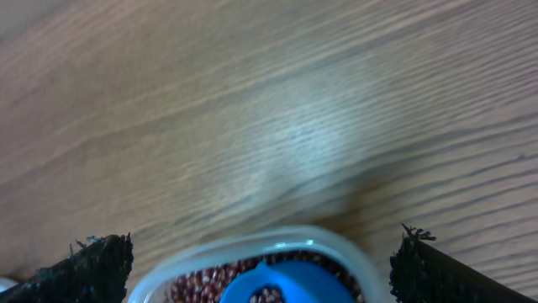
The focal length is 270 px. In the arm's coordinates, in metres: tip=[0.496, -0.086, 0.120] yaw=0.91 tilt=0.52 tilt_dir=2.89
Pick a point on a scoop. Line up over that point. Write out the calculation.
Scoop: at (308, 285)
Going straight down, the gripper lands at: (303, 201)
Offset right in the image ≈ 0.010 m
Offset up in the image ≈ -0.034 m
Image right, in the arm's axes = (cos(yaw), sin(yaw)) = (cos(0.91), sin(0.91)) = (0.614, 0.790)
Image up, in the arm's axes = (-sin(yaw), cos(yaw)) = (-0.790, 0.614)
Move = offset right × image right + offset up × image up = 0.010 × (0.614, 0.790) + (-0.034) × (-0.790, 0.614) = (0.033, -0.013) m
Target = tip + move = (0.496, -0.086) + (0.033, -0.013) = (0.529, -0.099) m
Length of the move = √(0.033² + (-0.013)²) = 0.035 m
Lined up already (within 0.02 m)? 0.035 ≥ 0.02, so no
